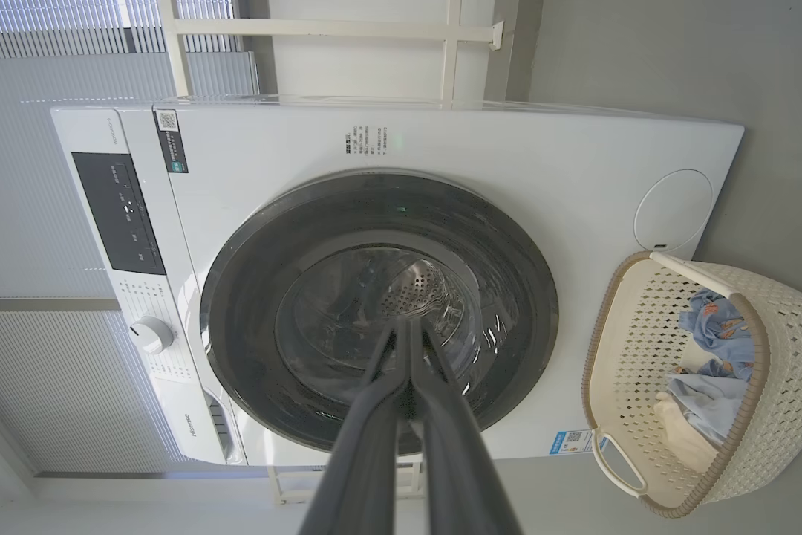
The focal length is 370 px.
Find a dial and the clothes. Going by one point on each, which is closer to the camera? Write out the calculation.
Dial: at (150, 335), depth ≈ 49.9 cm
Clothes: at (711, 401), depth ≈ 40.6 cm
Depths: 40.6 < 49.9
Closer: clothes
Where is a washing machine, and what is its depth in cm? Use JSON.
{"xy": [517, 156], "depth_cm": 41.6}
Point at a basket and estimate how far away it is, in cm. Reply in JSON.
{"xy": [791, 335], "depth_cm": 30.5}
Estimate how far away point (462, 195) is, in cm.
39.0
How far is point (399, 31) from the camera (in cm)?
106.1
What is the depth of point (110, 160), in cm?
40.6
